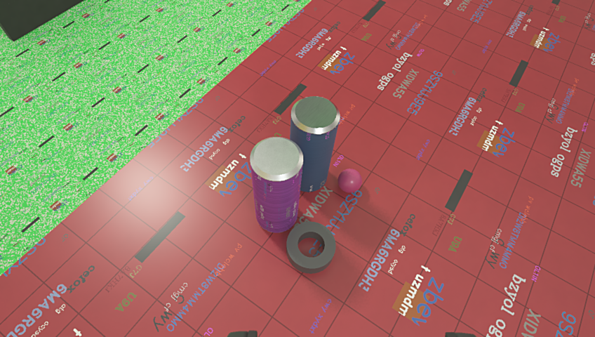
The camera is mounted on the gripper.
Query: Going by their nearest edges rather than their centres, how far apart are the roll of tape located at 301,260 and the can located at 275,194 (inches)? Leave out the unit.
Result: 0.3
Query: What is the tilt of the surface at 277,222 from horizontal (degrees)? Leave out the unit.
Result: 90
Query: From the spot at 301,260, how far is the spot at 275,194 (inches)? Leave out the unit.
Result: 3.9
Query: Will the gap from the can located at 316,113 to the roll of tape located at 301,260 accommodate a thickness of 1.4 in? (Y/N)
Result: Y
